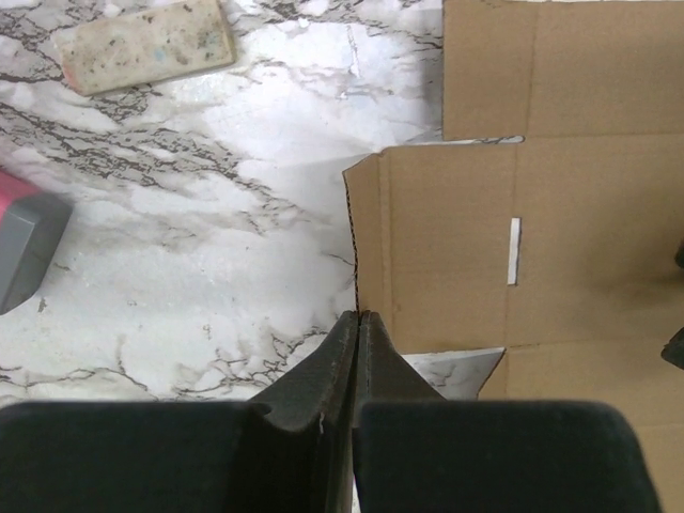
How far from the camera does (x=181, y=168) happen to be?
17.9 centimetres

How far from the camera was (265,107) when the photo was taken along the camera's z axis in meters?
0.17

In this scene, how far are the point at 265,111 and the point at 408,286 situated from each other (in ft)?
0.29

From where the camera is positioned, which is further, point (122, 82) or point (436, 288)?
point (436, 288)

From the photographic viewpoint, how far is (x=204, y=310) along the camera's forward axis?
0.645 feet

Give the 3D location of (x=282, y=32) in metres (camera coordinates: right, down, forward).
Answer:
(-0.020, -0.078, 0.164)

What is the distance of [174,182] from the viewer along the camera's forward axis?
180 millimetres

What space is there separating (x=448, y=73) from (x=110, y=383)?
188 millimetres

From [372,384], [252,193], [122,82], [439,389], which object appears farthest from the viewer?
[439,389]

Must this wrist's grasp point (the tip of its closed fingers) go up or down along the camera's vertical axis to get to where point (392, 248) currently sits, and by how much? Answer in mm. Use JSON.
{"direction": "up", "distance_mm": 24}

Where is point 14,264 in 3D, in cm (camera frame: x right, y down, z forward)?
(-11.1, 0.3, 16.7)

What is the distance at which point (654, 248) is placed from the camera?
188 millimetres

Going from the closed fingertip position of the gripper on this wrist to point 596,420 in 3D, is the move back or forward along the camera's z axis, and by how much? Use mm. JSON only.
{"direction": "back", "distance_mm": 117}

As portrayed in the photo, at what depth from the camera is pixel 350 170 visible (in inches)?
6.97

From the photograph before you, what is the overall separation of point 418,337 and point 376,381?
4.49 inches

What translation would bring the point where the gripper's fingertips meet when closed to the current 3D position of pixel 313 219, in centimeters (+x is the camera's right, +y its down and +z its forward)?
(-1.7, -3.5, 3.6)

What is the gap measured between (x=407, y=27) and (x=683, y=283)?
0.533 feet

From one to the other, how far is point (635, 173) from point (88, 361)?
240mm

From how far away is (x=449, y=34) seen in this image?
0.526ft

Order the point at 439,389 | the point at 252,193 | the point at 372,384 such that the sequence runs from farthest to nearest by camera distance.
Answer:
1. the point at 439,389
2. the point at 252,193
3. the point at 372,384

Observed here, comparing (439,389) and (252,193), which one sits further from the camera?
(439,389)

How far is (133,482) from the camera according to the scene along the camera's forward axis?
0.03 meters

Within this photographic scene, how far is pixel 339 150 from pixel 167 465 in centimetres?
15.5

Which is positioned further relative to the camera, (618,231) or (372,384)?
(618,231)

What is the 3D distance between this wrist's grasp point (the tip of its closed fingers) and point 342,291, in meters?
0.05

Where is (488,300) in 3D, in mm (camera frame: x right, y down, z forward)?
(63, 19, 194)

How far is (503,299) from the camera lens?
0.19 meters
